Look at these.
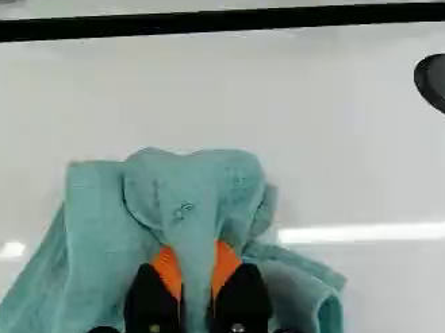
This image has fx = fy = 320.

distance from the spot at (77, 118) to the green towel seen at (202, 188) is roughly 15.5 centimetres
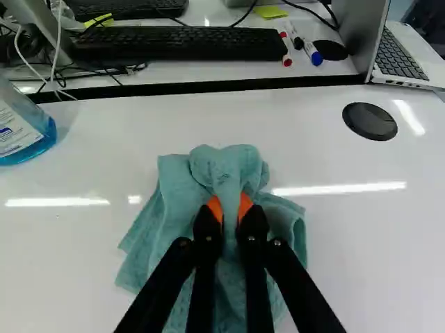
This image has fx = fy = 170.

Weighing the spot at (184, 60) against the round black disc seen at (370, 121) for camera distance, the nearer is the round black disc seen at (370, 121).
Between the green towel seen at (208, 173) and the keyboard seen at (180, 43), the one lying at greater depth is the keyboard.
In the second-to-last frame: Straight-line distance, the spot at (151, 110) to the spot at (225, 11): 14.8 centimetres.
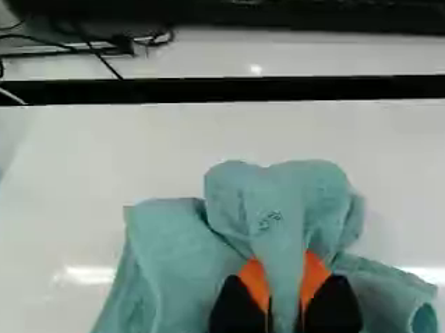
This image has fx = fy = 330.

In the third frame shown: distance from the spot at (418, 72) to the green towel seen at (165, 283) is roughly 28.4 centimetres
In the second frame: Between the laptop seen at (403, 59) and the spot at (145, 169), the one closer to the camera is the spot at (145, 169).
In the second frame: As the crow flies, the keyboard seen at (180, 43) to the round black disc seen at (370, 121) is 37.7 centimetres.
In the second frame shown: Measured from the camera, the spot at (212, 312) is 8.5 centimetres away.
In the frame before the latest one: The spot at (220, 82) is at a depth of 32.0 centimetres.
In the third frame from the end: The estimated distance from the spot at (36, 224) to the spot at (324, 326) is 19.2 centimetres.
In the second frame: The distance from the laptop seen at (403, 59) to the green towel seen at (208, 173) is 49.7 centimetres.
